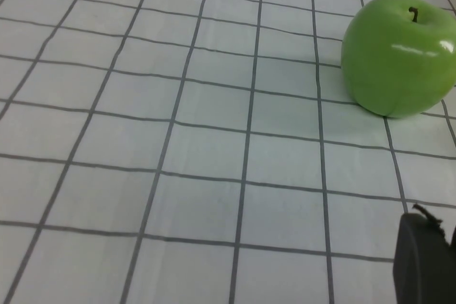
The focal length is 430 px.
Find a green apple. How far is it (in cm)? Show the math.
Pixel: (404, 44)
Opposite edges: (377, 114), (424, 1)
Size in the image = √((424 − 377)² + (114 − 1)²) = 122 px
Actual size ≈ 7.8 cm
Distance = focal length × actual size / size in the image = 430 × 7.8 / 122 = 27.5 cm
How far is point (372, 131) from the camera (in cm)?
30.0
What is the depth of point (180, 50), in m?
0.322
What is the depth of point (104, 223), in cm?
22.1
